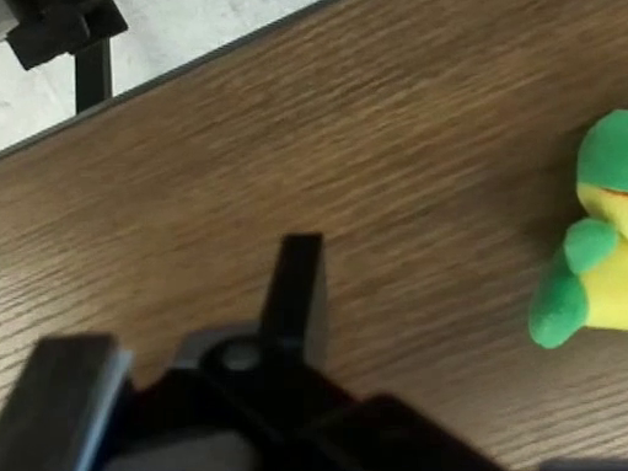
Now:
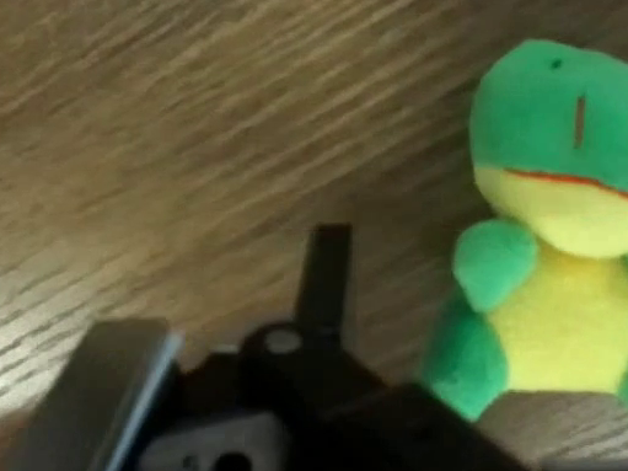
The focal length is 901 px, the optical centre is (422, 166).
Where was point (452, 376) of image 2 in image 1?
[555, 312]
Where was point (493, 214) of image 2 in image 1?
[587, 214]
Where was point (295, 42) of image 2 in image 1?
[467, 94]
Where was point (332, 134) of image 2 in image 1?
[481, 154]
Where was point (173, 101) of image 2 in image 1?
[382, 124]
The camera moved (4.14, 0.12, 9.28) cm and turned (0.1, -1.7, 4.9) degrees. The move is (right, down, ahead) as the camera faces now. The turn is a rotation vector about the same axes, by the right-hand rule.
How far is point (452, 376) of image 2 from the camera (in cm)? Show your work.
Match in image 1: (555, 312)
Lens distortion: small
Without the rotation = (555, 312) rotated by (-0.1, 1.7, -4.9) degrees = (595, 301)
Disparity in x = 595 - 452 = 143 px
Pixels from centre = 595 - 422 = 173 px
Depth = (focal length * move right - pixels from centre * move ahead) / disparity = (901 * 4.14 - 173 * 9.28) / 143 = (3730.14 - 1605.44) / 143 = 2124.7 / 143 = 14.9 cm
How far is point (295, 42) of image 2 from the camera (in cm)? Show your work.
Match in image 1: (467, 94)
Lens distortion: small
Without the rotation = (467, 94) rotated by (-0.1, 1.7, -4.9) degrees = (488, 91)
Disparity in x = 488 - 295 = 193 px
Pixels from centre = 488 - 422 = 66 px
Depth = (focal length * move right - pixels from centre * move ahead) / disparity = (901 * 4.14 - 66 * 9.28) / 193 = (3730.14 - 612.48) / 193 = 3117.66 / 193 = 16.2 cm
